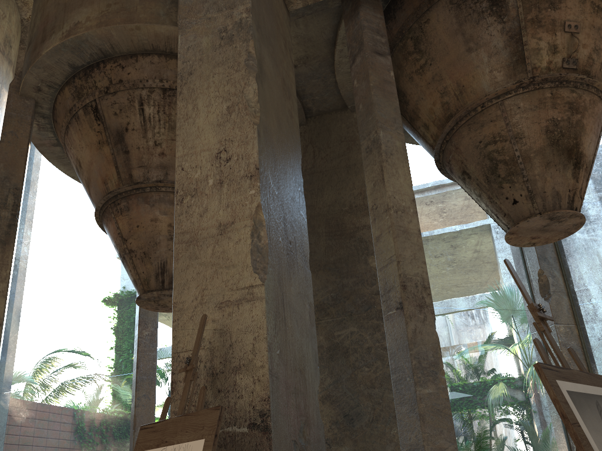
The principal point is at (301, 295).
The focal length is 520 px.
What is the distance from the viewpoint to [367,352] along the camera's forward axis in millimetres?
6451

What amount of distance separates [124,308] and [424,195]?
2683 centimetres

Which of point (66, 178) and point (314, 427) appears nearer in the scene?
point (314, 427)

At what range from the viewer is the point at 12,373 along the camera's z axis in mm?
31486

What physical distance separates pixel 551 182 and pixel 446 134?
1288mm

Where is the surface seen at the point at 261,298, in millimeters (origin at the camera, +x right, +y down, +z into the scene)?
(-236, 16, 3067)

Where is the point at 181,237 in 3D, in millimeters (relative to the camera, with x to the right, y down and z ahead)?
(-783, -380, 3400)

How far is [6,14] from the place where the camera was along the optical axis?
10.7 meters

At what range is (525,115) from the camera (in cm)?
534

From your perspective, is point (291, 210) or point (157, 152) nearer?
point (291, 210)

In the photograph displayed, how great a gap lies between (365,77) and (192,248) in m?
2.96

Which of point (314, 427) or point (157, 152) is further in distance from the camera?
point (157, 152)

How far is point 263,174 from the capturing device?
346 cm

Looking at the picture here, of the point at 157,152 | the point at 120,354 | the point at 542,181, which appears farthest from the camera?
the point at 120,354

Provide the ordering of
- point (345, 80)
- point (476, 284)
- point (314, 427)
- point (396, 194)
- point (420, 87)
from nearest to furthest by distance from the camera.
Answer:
point (314, 427) → point (396, 194) → point (420, 87) → point (345, 80) → point (476, 284)

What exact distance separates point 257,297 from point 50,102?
5.71 m

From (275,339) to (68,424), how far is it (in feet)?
107

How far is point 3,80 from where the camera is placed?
1055 centimetres

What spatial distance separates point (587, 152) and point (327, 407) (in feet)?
13.5

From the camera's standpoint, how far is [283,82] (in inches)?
177

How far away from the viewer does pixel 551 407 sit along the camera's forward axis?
3426 centimetres

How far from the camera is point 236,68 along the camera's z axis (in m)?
3.74

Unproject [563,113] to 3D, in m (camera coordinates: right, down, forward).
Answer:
(2.69, -1.87, 5.30)
